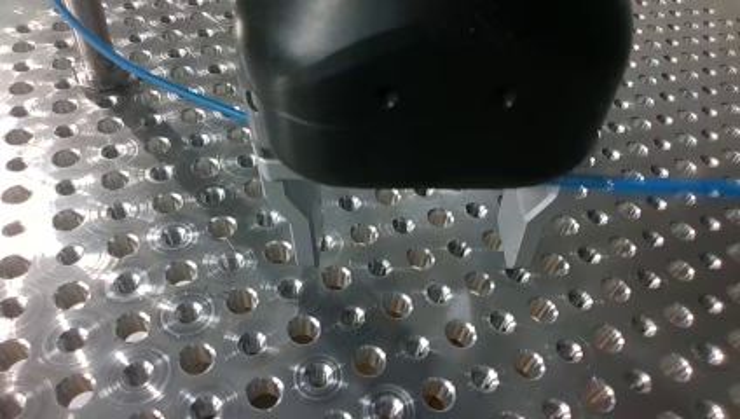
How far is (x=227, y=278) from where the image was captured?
155 millimetres

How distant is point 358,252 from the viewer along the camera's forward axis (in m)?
0.168

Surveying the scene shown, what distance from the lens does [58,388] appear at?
0.129 meters

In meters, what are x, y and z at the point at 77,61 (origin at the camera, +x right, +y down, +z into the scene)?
(-0.119, -0.065, 0.212)

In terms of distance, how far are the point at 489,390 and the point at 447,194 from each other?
2.86 inches

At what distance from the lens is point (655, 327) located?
0.164 m

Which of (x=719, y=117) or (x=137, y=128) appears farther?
(x=719, y=117)

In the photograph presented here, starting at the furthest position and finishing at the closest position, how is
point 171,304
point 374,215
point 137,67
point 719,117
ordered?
1. point 719,117
2. point 137,67
3. point 374,215
4. point 171,304

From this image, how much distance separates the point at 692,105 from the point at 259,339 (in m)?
0.228

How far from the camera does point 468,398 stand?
14.1 centimetres

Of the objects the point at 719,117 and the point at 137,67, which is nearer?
the point at 137,67

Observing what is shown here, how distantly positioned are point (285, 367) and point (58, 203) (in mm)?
90

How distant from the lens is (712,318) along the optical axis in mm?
169

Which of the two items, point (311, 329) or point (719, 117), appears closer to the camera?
point (311, 329)

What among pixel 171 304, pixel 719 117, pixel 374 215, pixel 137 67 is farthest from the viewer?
pixel 719 117

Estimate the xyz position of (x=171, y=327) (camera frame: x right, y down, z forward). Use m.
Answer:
(-0.055, 0.027, 0.143)

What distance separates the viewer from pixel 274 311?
0.150m

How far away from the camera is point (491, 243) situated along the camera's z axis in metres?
0.179

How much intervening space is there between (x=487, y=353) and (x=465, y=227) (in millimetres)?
47

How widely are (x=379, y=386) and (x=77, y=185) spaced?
4.57 inches

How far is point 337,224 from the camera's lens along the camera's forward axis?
175mm

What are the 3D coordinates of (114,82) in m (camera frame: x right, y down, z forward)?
(-0.100, -0.055, 0.203)
